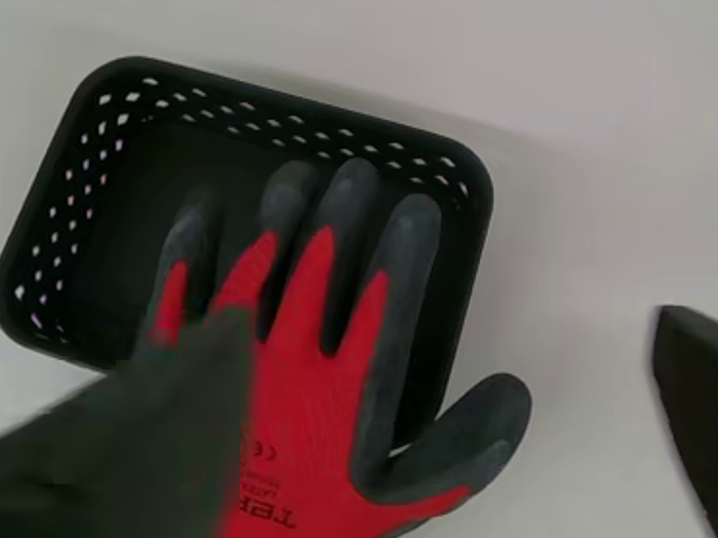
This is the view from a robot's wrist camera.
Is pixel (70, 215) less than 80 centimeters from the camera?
yep

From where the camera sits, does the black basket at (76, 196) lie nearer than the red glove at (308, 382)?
nope

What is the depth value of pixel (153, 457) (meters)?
Around 0.072 meters.

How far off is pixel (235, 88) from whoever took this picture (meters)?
Its depth is about 0.323 meters.

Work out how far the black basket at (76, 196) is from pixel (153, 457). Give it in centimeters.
Roughly 29.0 centimeters in a straight line.

